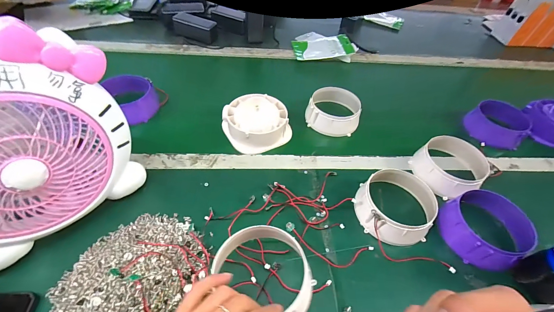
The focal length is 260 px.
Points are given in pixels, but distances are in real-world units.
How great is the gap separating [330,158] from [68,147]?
0.430m

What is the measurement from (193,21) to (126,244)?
659 millimetres

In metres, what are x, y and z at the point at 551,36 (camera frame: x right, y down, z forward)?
(0.965, -0.422, 0.932)

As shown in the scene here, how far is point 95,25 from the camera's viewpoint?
0.832 m

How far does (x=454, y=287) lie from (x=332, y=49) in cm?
67.5

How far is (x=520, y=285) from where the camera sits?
414mm

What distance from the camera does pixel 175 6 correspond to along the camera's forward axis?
2.770 ft

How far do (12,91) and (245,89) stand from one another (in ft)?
2.319

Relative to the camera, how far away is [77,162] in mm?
349

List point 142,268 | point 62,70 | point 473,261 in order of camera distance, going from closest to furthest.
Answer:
point 62,70 → point 142,268 → point 473,261

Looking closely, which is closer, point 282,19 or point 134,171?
point 134,171

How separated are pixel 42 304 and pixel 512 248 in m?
0.720

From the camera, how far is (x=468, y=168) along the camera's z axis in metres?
0.558

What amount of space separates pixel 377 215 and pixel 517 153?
51.4cm

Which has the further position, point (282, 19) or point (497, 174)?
point (282, 19)

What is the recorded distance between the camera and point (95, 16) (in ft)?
2.793

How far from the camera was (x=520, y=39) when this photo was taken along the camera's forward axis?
3.048ft

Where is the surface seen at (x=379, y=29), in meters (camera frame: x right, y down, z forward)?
(0.393, -0.485, 1.013)

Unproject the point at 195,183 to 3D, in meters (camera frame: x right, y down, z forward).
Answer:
(-0.149, 0.049, 0.482)

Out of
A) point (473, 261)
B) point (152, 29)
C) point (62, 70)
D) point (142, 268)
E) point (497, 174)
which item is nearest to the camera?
point (62, 70)

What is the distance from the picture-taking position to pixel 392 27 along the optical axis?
0.997 meters

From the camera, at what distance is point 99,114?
35.1 cm

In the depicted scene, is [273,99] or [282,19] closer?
[273,99]
